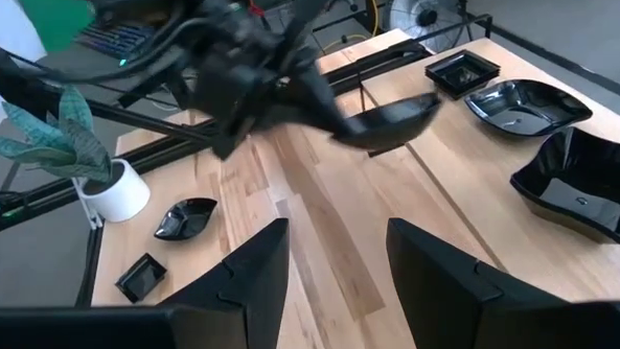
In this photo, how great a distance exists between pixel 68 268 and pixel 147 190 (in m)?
0.19

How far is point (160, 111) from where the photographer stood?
0.97 m

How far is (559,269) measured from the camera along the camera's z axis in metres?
0.25

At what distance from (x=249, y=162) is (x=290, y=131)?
10.8 centimetres

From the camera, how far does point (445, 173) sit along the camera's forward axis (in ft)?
1.12

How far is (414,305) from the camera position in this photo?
0.278 feet

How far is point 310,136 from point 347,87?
0.517ft

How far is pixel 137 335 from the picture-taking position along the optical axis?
35 mm

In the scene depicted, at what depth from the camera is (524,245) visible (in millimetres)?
273

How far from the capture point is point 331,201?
0.55m

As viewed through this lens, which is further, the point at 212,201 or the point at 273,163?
the point at 273,163

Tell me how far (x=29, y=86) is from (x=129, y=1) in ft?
1.61

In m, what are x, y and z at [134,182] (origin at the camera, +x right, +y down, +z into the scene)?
(-0.326, 0.014, 0.626)

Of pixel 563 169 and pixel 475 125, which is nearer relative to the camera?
pixel 563 169

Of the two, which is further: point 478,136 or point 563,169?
point 478,136

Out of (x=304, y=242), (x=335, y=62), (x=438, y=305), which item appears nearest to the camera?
(x=438, y=305)

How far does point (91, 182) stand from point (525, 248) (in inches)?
26.47

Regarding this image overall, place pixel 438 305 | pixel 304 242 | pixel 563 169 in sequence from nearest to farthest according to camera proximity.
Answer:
1. pixel 438 305
2. pixel 563 169
3. pixel 304 242

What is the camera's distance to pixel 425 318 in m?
0.08

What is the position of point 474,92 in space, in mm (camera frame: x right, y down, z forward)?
(198, -99, 404)

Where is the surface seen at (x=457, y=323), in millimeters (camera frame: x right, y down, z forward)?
(29, 29, 65)

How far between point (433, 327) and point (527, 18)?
2896 mm

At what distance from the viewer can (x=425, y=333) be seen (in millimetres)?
80
